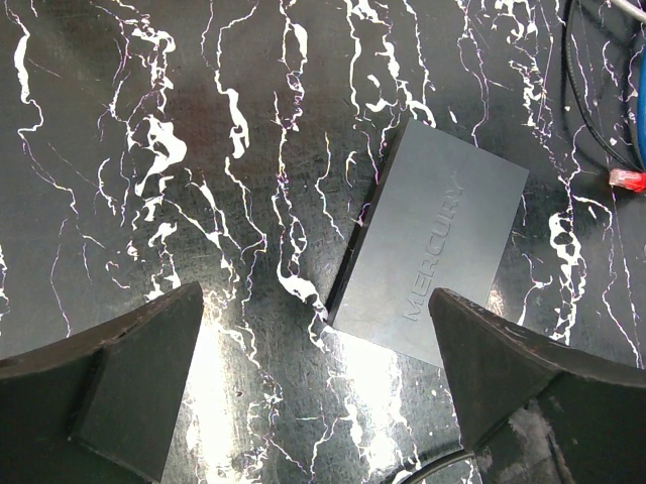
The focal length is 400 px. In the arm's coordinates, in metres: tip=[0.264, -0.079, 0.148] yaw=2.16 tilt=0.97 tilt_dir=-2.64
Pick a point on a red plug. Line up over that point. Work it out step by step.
Red plug: pixel (618, 178)
Spot straight below the gripper: (296, 291)
Gap right in the image ≈ 0.262 m
Gap up in the image ≈ 0.094 m
Image right, in the arm's axes = (cos(yaw), sin(yaw)) = (cos(2.16), sin(2.16)) = (-0.556, 0.831)
Image up, in the arm's axes = (-sin(yaw), cos(yaw)) = (-0.831, -0.556)
Move = gap right × image right + gap up × image up = 0.262 × (-0.556, 0.831) + 0.094 × (-0.831, -0.556) = (-0.224, 0.165) m
Goal = tip + move = (0.264, -0.079) + (-0.224, 0.165) = (0.040, 0.086) m
Length of the move = √((-0.224)² + 0.165²) = 0.278 m
Lined up to begin with (within 0.02 m)? 0.278 ≥ 0.02, so no
